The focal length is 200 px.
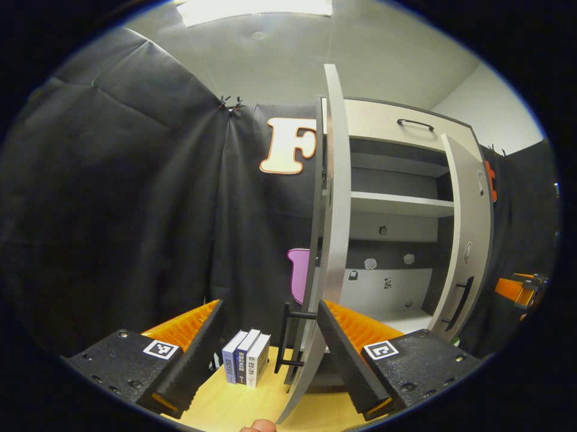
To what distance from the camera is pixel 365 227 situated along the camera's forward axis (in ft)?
2.070

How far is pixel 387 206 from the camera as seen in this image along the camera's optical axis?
18.74 inches

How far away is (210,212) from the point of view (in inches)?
24.92

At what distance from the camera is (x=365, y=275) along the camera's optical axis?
24.10 inches

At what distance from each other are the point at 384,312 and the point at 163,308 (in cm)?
74.9

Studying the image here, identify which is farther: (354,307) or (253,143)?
(253,143)

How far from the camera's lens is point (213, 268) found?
0.634 m

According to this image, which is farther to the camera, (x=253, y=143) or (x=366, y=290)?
(x=253, y=143)

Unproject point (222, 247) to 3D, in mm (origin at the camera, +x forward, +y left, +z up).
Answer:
(659, 240, -131)

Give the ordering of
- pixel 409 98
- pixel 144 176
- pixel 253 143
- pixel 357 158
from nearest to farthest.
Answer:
pixel 144 176 → pixel 357 158 → pixel 253 143 → pixel 409 98

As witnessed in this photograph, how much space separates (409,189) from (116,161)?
87.5cm

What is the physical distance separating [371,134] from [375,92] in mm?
1749

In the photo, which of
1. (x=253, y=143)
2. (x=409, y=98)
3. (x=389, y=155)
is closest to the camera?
(x=389, y=155)

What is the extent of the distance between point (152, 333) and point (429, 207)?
58.8 cm

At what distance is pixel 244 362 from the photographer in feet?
1.356

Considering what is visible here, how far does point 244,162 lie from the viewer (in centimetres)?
72.5

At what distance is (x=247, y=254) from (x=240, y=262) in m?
0.043

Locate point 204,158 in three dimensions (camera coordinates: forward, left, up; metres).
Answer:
(0.599, 0.290, 0.230)

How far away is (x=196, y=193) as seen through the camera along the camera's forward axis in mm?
559

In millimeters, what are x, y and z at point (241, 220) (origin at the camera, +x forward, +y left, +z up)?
(698, 173, -19)

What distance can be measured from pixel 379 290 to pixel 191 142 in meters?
0.863

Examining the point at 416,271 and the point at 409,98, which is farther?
the point at 409,98

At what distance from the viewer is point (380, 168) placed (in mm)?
610
